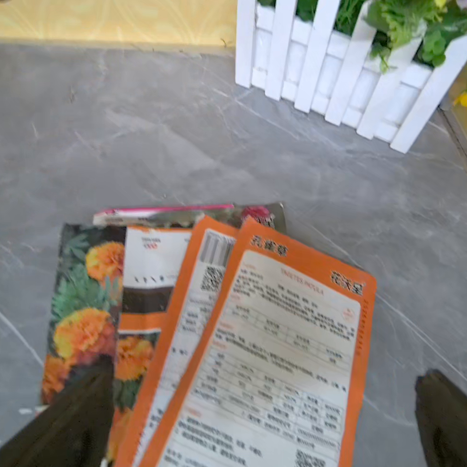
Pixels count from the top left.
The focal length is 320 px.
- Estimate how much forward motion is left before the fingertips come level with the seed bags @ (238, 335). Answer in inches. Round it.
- 4in
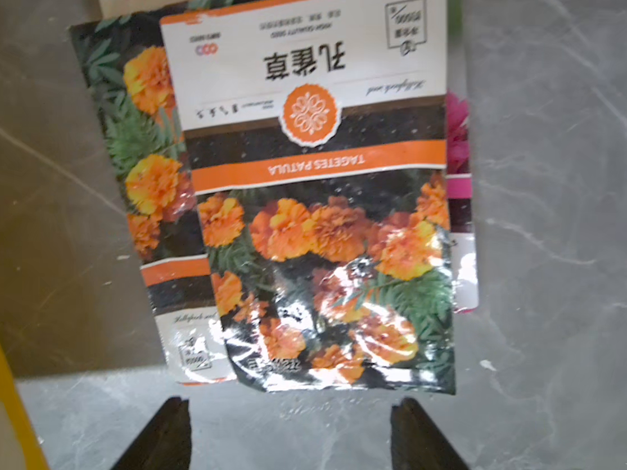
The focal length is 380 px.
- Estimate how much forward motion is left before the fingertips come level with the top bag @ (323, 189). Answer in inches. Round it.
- 4in
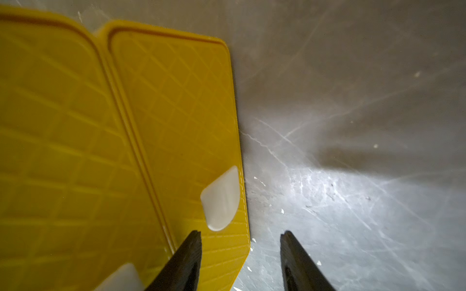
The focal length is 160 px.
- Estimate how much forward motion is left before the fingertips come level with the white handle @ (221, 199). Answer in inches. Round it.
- 1in
